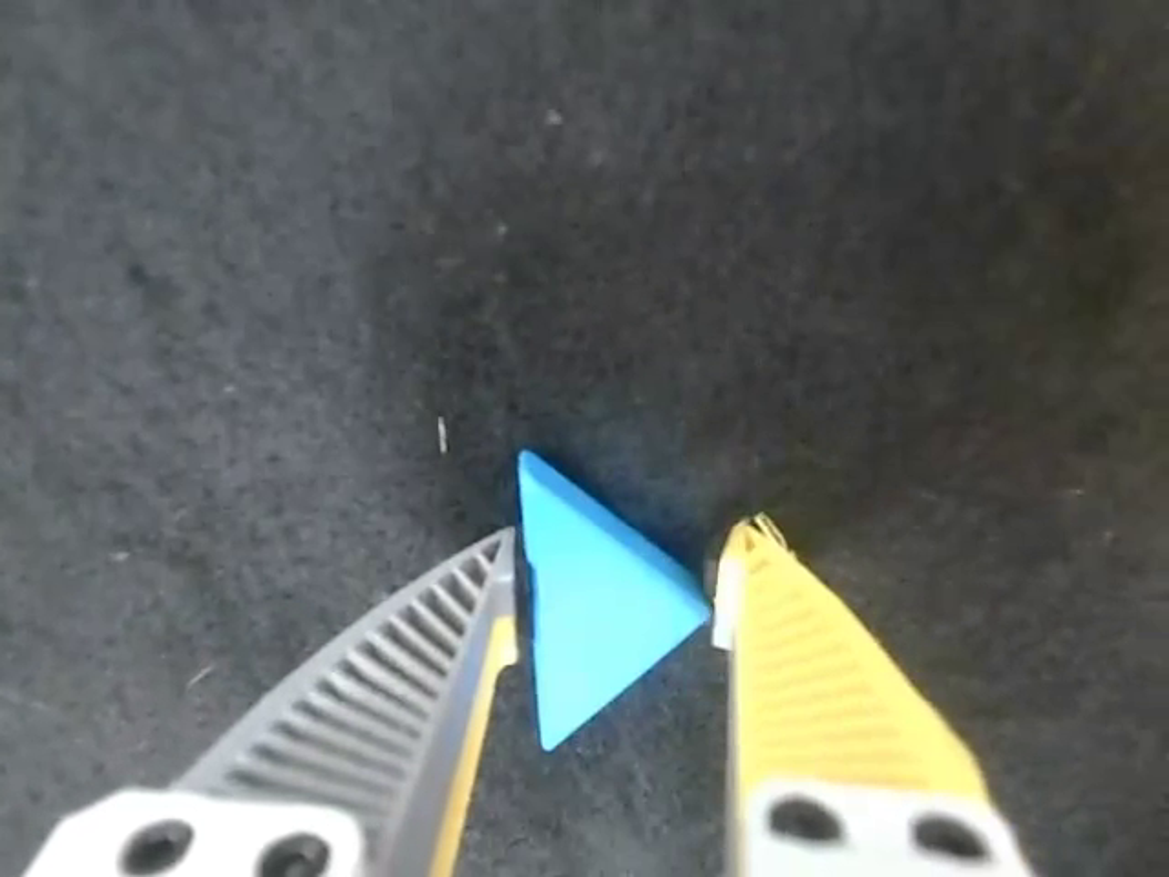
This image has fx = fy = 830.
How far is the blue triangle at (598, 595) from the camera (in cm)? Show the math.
Real span ≈ 2.2 cm
Edge pixels: (533, 601), (699, 587)
Span in the image = √((699 − 533)² + (601 − 587)²) = 167 px
Distance from the camera = focal length × real span ÷ span in the image = 830 × 2.2 ÷ 167 = 10.9 cm
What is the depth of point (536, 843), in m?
0.14
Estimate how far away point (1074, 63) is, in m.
0.09
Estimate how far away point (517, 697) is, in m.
0.12
